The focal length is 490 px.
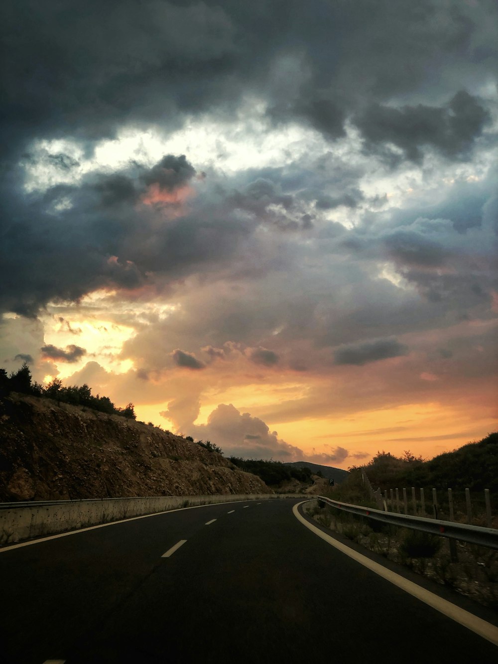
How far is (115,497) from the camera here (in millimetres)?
37219

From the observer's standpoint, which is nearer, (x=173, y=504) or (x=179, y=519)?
(x=179, y=519)

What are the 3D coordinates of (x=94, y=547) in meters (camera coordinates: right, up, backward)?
(-2.97, -4.14, -9.47)

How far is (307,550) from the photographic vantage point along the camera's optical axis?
906 centimetres

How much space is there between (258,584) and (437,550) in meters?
4.25

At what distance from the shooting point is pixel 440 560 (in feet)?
26.9

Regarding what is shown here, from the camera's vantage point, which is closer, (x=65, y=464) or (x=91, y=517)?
(x=91, y=517)

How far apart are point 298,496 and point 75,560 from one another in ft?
217

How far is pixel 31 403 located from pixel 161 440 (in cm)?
2172

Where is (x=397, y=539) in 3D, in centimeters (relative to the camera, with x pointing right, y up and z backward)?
(358, -502, -1191)

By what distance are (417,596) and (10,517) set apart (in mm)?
8535

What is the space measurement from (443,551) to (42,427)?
1281 inches

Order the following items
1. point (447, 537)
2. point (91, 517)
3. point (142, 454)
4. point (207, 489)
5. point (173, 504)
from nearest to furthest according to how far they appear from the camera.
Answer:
point (447, 537) → point (91, 517) → point (173, 504) → point (142, 454) → point (207, 489)

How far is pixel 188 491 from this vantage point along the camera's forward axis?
5172 centimetres

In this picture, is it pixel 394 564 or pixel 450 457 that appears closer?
pixel 394 564

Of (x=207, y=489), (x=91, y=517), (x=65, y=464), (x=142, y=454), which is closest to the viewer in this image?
(x=91, y=517)

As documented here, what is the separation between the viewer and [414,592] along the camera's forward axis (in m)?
5.54

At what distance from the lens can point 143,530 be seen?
42.5 feet

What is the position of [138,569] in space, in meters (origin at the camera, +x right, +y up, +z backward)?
(-1.56, -3.36, -6.95)

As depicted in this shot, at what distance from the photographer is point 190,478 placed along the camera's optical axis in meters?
54.7

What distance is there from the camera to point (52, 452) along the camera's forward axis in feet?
111

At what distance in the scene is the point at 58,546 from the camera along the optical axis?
949 cm

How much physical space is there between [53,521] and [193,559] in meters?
6.05
